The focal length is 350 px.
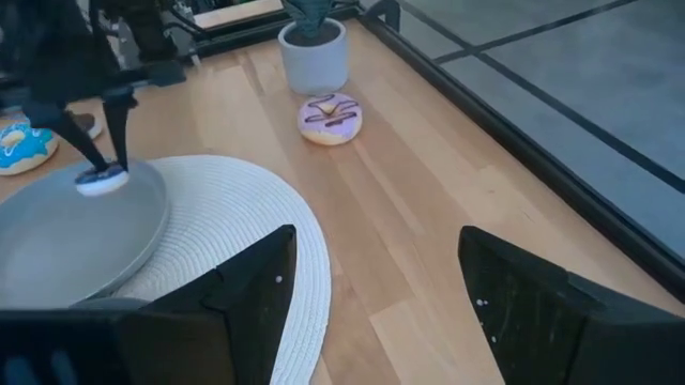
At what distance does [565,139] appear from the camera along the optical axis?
5.753 feet

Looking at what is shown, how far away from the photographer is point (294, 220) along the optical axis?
36.9cm

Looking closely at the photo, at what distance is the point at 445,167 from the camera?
1.340ft

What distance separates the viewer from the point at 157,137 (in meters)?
0.478

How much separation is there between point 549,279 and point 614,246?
0.341 metres

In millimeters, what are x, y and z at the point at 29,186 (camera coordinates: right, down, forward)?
(-356, -6, 391)

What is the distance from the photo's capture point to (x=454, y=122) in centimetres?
46.0

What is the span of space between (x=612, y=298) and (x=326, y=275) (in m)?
0.279

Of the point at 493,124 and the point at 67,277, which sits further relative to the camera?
the point at 493,124

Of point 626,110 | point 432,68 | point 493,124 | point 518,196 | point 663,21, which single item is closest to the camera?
point 518,196

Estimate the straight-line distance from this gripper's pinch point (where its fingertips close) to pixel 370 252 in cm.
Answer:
23.6

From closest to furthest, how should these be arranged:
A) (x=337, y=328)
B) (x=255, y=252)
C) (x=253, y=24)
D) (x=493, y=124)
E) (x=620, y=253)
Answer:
(x=255, y=252) < (x=337, y=328) < (x=620, y=253) < (x=493, y=124) < (x=253, y=24)

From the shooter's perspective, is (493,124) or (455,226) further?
(493,124)

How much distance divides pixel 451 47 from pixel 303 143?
2333 millimetres

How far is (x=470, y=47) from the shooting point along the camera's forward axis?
7.868ft

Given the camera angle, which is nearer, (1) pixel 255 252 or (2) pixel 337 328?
(1) pixel 255 252

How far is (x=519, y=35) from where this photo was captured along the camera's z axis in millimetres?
2458

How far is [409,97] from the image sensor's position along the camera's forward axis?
49.9 cm

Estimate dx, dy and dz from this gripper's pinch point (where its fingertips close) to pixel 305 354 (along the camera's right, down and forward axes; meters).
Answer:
(-0.041, 0.114, 0.173)

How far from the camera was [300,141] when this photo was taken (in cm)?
45.4

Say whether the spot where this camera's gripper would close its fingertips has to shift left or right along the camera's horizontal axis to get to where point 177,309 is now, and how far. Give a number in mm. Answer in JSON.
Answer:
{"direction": "left", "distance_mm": 39}

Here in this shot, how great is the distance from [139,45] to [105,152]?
0.216 metres

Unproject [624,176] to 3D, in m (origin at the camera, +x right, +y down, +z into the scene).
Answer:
(1.289, -0.067, 1.570)

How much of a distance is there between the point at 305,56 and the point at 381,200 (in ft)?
0.767

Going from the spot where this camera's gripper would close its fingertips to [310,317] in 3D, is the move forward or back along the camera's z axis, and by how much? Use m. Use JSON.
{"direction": "forward", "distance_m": 0.193}

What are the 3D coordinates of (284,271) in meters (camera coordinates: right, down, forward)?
(-0.016, 0.022, 0.098)

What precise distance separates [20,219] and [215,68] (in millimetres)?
346
